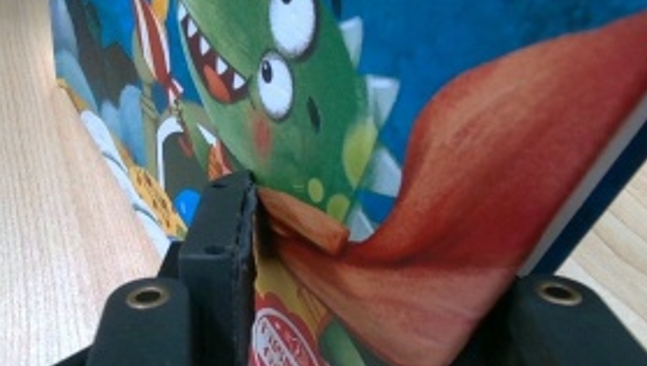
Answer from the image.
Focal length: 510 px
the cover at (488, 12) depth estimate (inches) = 2.1
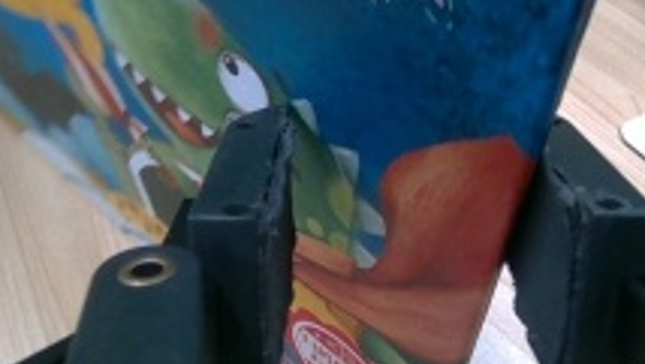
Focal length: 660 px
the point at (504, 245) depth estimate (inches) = 3.5
